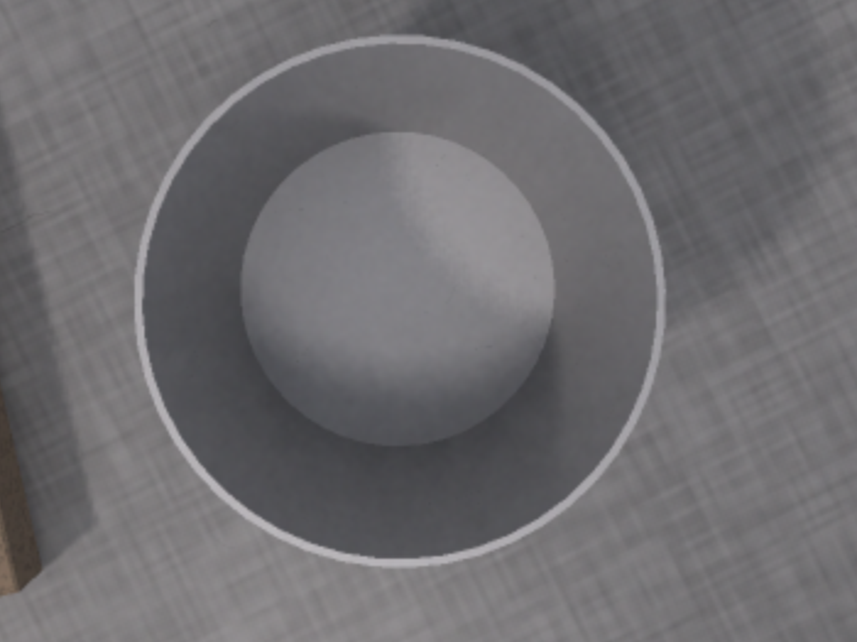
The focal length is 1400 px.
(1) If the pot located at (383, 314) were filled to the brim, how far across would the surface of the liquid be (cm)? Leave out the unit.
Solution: 10
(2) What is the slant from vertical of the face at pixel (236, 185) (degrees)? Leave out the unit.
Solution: 9
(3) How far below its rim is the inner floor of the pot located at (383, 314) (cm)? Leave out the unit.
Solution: 8
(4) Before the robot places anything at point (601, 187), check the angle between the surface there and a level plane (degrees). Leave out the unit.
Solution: 84
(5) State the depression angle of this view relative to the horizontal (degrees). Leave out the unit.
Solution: 87
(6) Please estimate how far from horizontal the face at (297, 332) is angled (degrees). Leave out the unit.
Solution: 0
